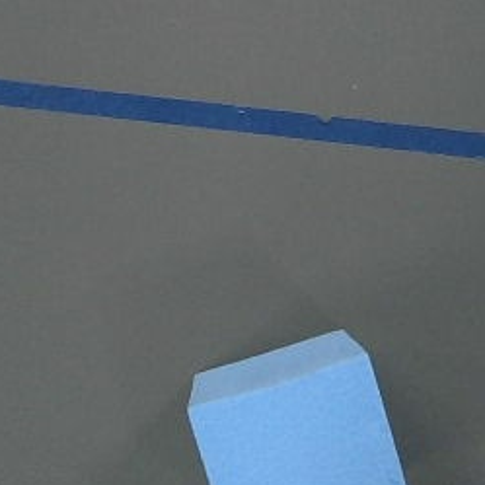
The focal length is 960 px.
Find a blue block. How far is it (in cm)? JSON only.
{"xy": [291, 427], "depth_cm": 27.6}
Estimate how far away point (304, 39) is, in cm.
36.5
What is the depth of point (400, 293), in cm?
36.4
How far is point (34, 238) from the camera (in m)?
0.360
